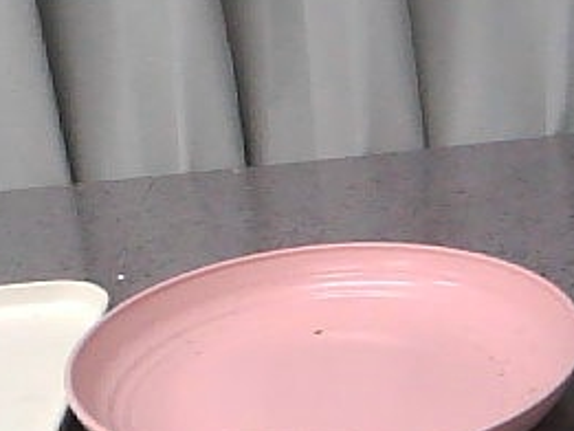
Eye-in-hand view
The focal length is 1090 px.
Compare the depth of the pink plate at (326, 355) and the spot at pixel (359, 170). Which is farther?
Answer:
The spot at pixel (359, 170)
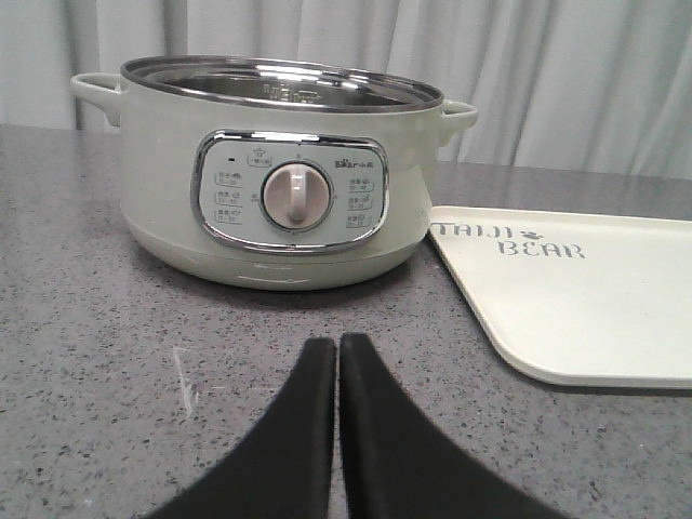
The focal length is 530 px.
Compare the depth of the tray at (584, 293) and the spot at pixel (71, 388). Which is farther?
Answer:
The tray at (584, 293)
